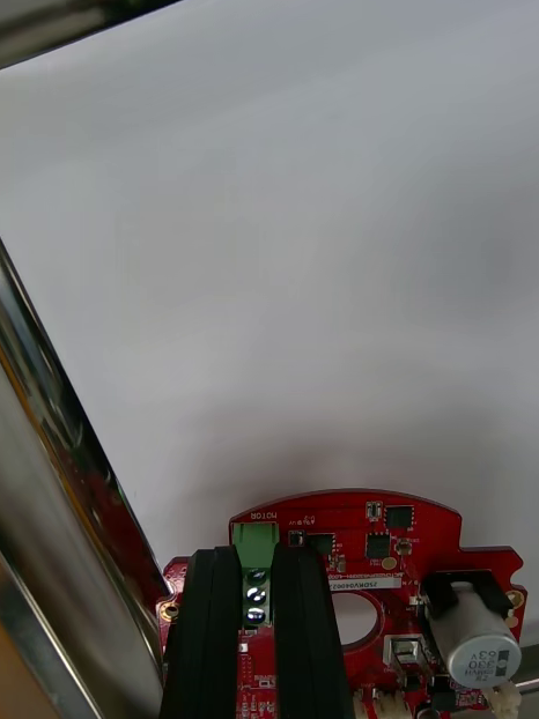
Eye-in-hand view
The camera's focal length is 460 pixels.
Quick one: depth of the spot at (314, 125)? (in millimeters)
106 millimeters

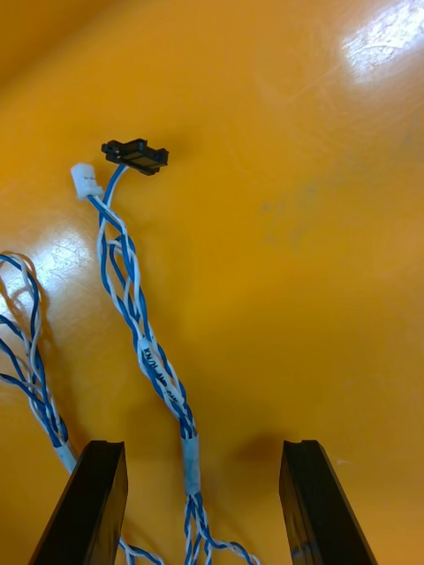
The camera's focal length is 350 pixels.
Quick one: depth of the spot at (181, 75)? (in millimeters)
85 millimeters

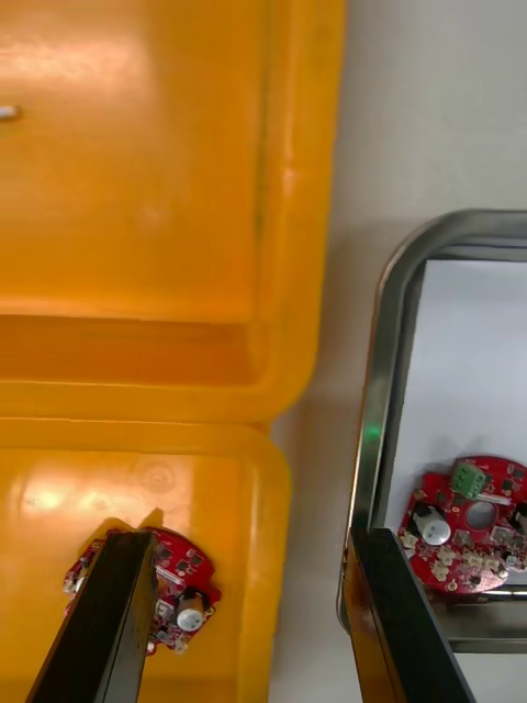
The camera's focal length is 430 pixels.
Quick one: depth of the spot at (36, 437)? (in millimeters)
165 millimeters

